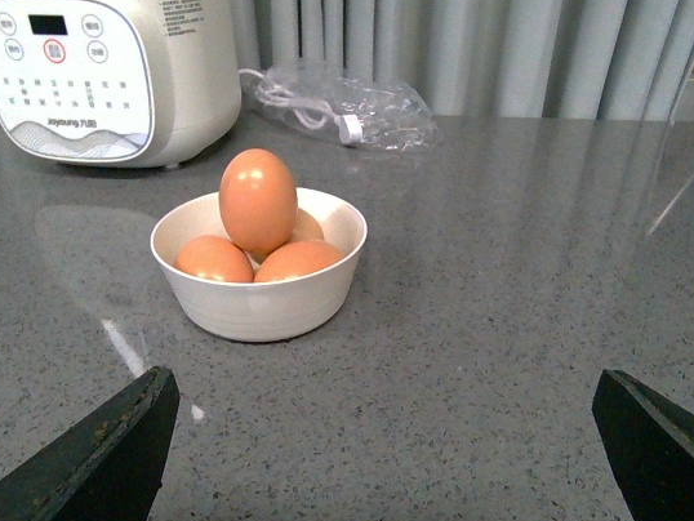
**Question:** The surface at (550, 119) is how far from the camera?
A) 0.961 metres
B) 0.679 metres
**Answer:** B)

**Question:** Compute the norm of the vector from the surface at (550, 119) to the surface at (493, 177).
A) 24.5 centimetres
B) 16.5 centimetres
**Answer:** A)

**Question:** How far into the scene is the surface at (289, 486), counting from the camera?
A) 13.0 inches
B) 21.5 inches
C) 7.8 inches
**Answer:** C)

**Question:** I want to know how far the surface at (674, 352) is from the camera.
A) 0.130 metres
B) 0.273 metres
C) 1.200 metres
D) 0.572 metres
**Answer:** B)

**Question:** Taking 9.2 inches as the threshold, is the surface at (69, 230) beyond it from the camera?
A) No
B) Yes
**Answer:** B)

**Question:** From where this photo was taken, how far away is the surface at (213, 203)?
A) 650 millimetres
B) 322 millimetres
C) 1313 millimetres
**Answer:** B)

